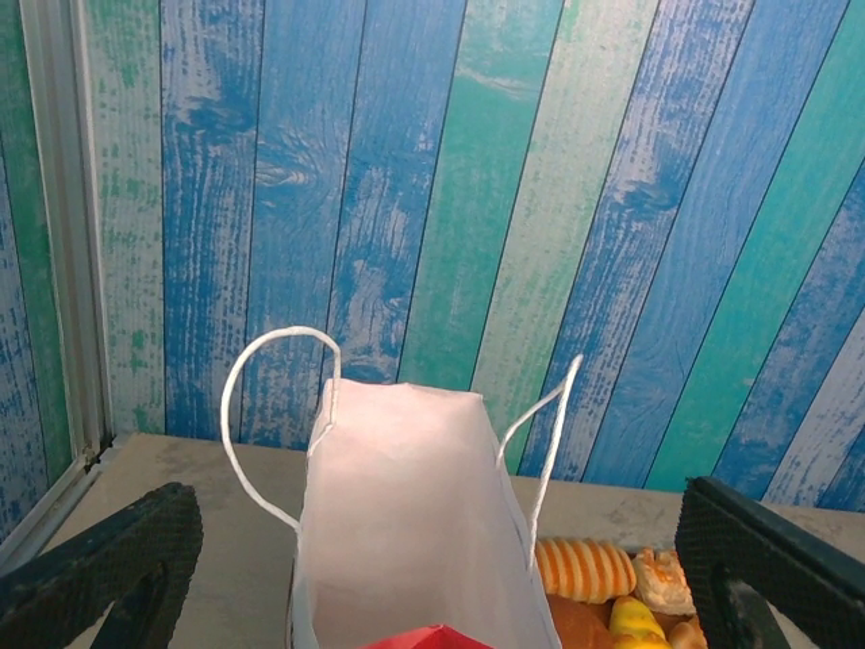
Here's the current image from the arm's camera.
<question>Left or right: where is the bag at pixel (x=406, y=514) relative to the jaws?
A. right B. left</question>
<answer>B</answer>
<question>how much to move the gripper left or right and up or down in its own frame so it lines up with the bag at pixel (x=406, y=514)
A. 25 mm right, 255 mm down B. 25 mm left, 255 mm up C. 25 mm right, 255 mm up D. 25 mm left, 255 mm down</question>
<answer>D</answer>
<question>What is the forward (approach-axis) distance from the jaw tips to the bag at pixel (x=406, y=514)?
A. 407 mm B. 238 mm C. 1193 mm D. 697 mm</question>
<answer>B</answer>
